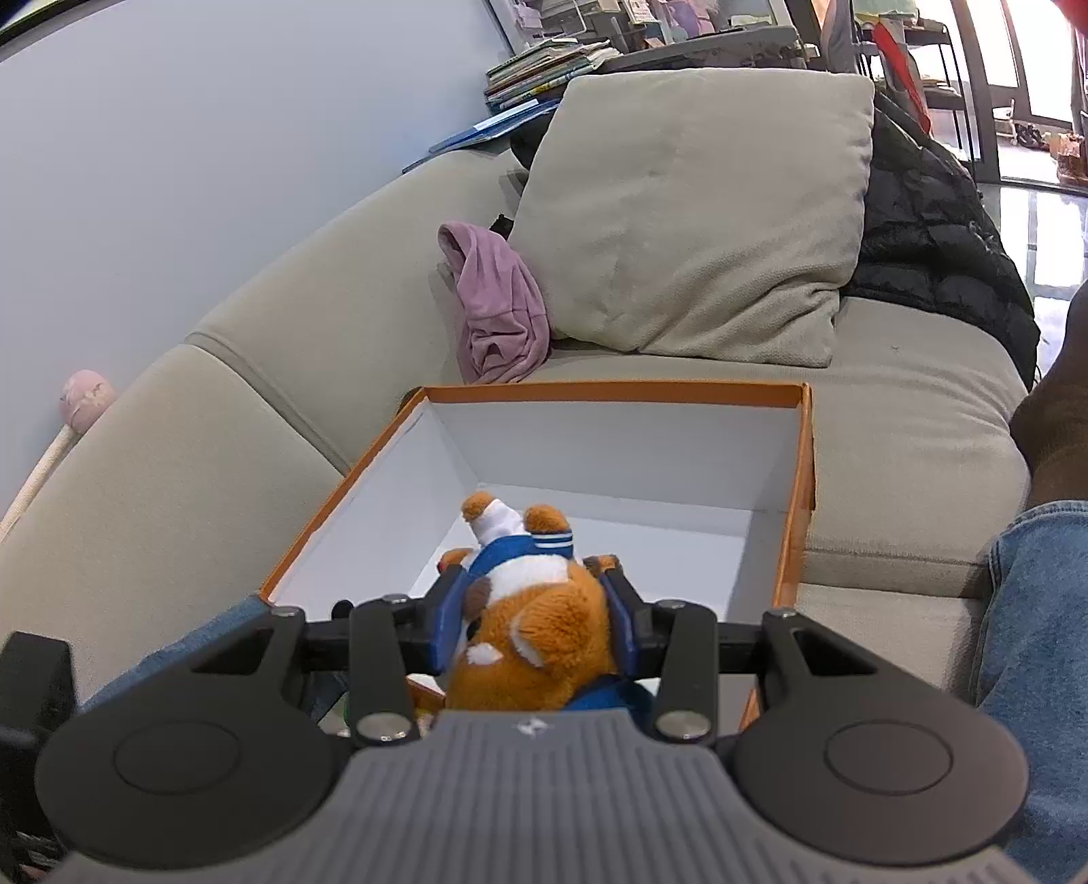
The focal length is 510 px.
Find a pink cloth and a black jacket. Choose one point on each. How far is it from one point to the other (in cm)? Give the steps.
Pink cloth: pixel (496, 307), depth ≈ 56.2 cm
Black jacket: pixel (938, 230), depth ≈ 40.2 cm
Difference across the image ≈ 51.0 cm
Depth difference = 56.2 − 40.2 = 16.0 cm
Straight-line distance = √(difference across the image² + depth difference²) = √(51.0² + 16.0²) = 53.5 cm
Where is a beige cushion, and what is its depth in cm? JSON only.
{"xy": [694, 211], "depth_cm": 46.7}
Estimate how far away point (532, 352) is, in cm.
58.7
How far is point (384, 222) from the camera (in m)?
0.620
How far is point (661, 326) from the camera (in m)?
0.502
